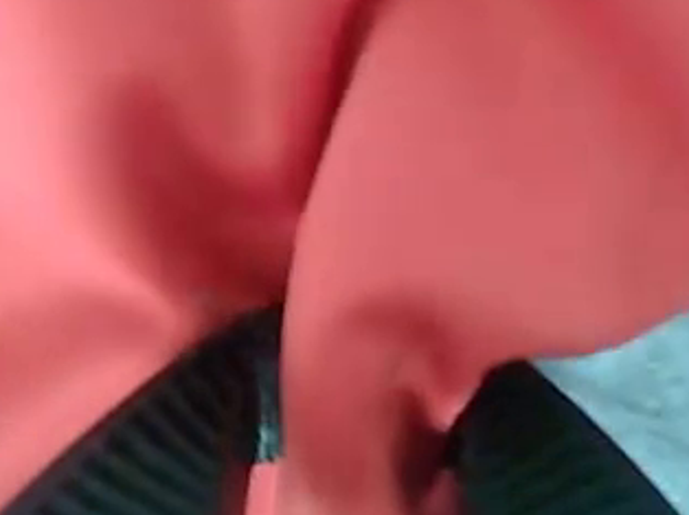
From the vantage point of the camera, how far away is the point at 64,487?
9.8cm

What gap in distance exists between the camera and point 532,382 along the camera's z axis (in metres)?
0.116

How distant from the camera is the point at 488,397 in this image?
0.115 meters

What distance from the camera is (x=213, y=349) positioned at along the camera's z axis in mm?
121

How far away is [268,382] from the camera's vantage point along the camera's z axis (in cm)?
12.2

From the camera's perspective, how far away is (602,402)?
0.122 meters

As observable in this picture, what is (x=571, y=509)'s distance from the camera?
9.6 cm

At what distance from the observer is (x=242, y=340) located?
12.4 centimetres
